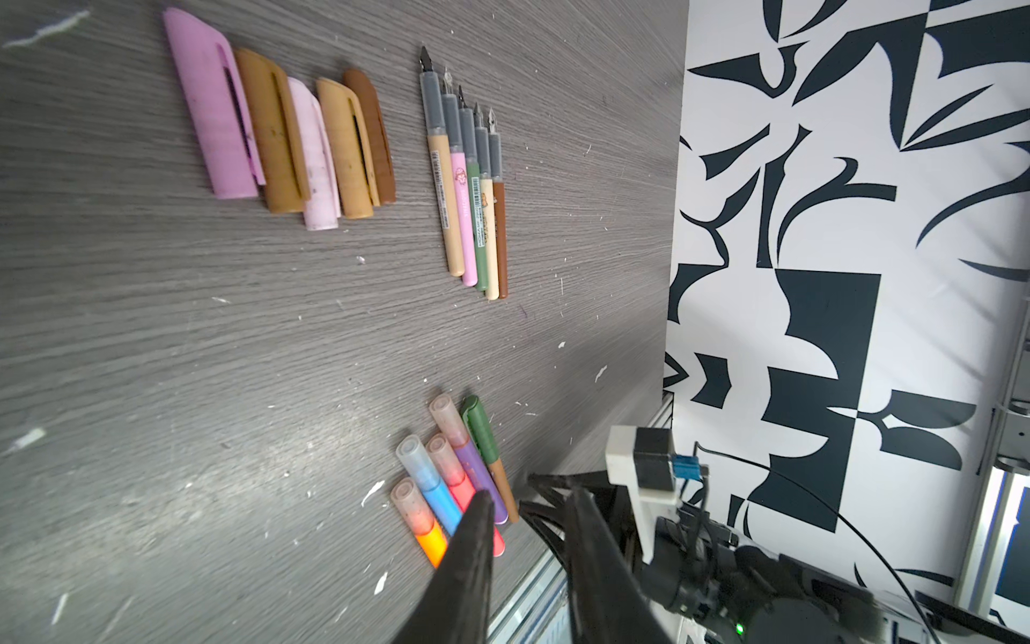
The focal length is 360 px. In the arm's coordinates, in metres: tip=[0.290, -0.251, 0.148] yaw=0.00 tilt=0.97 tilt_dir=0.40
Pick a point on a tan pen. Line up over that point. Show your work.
Tan pen: at (431, 81)
Where the gripper would land: (296, 396)
Offset right in the picture ≈ 0.075 m
Offset up in the picture ≈ 0.155 m
Picture right, in the arm's axes = (cos(yaw), sin(yaw)) = (cos(0.00), sin(0.00)) = (1.000, 0.000)
Picture up, in the arm's axes = (-sin(yaw), cos(yaw)) = (0.000, 1.000)
Move = offset right × picture right + offset up × picture up = 0.075 × (1.000, 0.000) + 0.155 × (0.000, 1.000) = (0.075, 0.155) m
Goal = tip + move = (0.290, -0.251) + (0.075, 0.155) = (0.365, -0.096) m
Distance to move = √(0.075² + 0.155²) = 0.172 m
Lined up to begin with (within 0.02 m)? 0.172 ≥ 0.02, so no
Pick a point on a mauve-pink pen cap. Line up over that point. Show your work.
Mauve-pink pen cap: at (201, 52)
Where the gripper would land: (296, 396)
Offset right in the picture ≈ -0.027 m
Offset up in the picture ≈ 0.129 m
Picture right, in the arm's axes = (cos(yaw), sin(yaw)) = (cos(0.00), sin(0.00)) = (1.000, 0.000)
Picture up, in the arm's axes = (-sin(yaw), cos(yaw)) = (0.000, 1.000)
Move = offset right × picture right + offset up × picture up = -0.027 × (1.000, 0.000) + 0.129 × (0.000, 1.000) = (-0.027, 0.129) m
Goal = tip + move = (0.290, -0.251) + (-0.027, 0.129) = (0.263, -0.122) m
Distance to move = √((-0.027)² + 0.129²) = 0.132 m
Lined up to begin with (within 0.02 m)? 0.132 ≥ 0.02, so no
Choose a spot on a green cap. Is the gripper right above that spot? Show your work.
Green cap: at (473, 414)
Where the gripper would land: (296, 396)
Offset right in the picture ≈ 0.109 m
Offset up in the picture ≈ -0.044 m
Picture right, in the arm's axes = (cos(yaw), sin(yaw)) = (cos(0.00), sin(0.00)) = (1.000, 0.000)
Picture up, in the arm's axes = (-sin(yaw), cos(yaw)) = (0.000, 1.000)
Move = offset right × picture right + offset up × picture up = 0.109 × (1.000, 0.000) + (-0.044) × (0.000, 1.000) = (0.109, -0.044) m
Goal = tip + move = (0.290, -0.251) + (0.109, -0.044) = (0.399, -0.295) m
Distance to move = √(0.109² + (-0.044)²) = 0.118 m
Lined up (within 0.02 m)? 0.118 ≥ 0.02, so no
